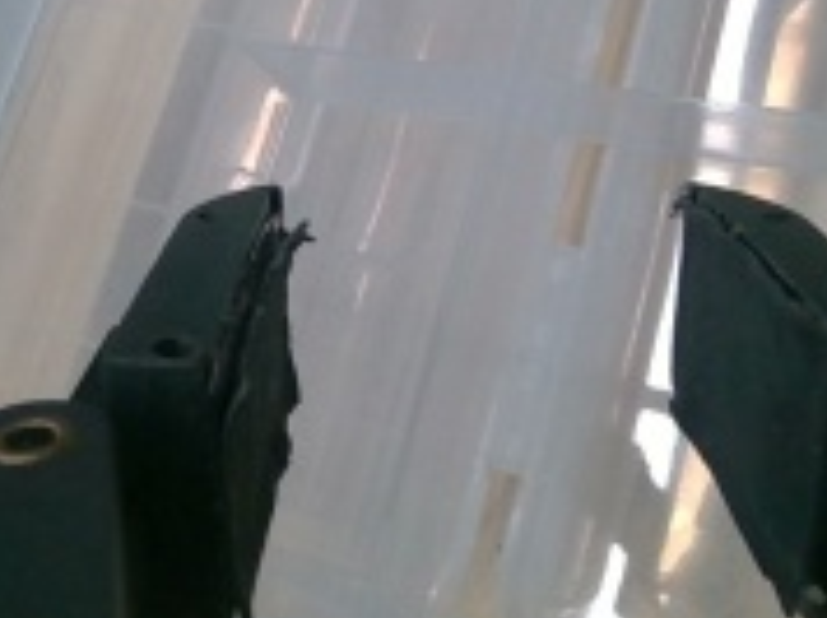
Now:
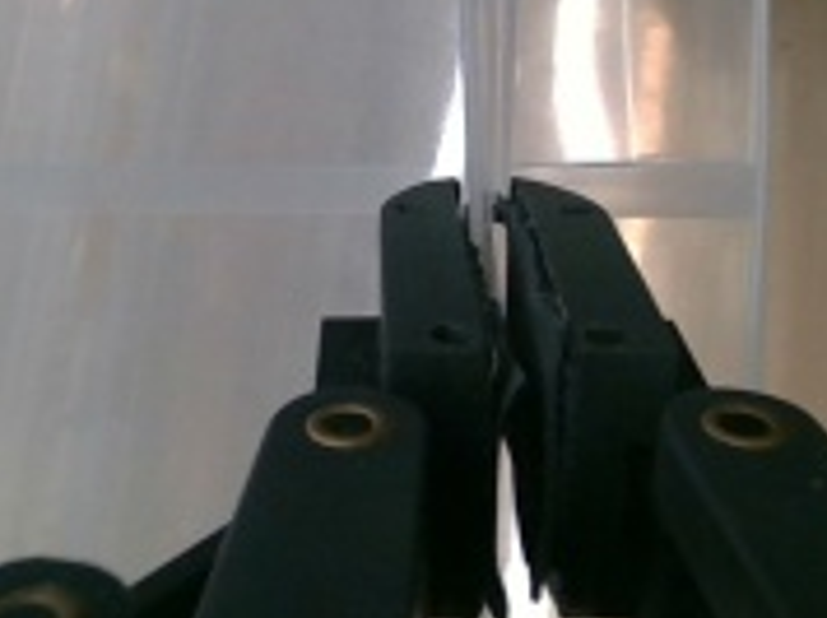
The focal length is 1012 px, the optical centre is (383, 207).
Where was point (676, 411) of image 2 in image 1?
on the gripper
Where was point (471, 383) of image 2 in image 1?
on the gripper
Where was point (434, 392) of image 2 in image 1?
on the gripper
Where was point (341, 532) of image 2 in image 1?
on the gripper
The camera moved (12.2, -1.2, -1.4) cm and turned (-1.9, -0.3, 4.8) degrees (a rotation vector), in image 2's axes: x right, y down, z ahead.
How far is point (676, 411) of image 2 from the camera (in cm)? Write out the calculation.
Match in image 1: it moves with the camera, so can't triangulate
Depth by eye ≈ 7.5 cm
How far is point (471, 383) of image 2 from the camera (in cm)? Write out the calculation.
Match in image 1: it moves with the camera, so can't triangulate
Depth by eye ≈ 8.3 cm
